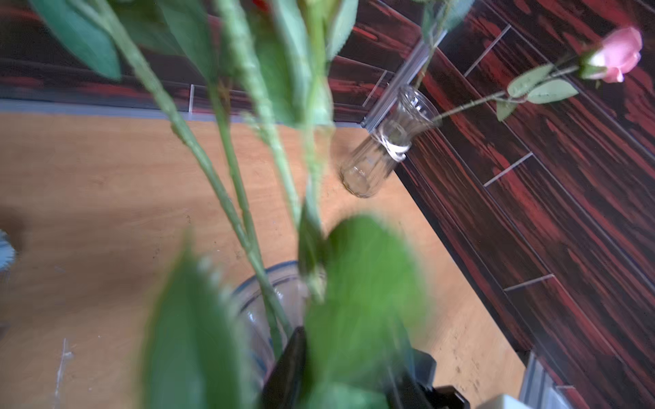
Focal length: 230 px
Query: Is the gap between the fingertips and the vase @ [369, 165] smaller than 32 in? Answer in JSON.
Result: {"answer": true}
